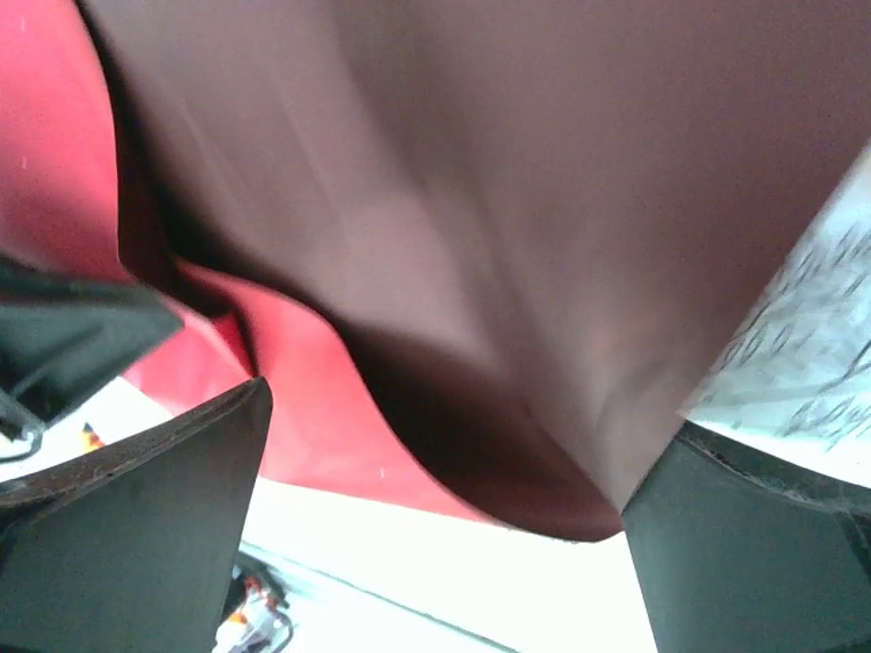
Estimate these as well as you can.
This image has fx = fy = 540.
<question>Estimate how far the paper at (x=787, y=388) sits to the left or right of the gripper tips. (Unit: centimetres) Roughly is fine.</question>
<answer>8 cm right.</answer>
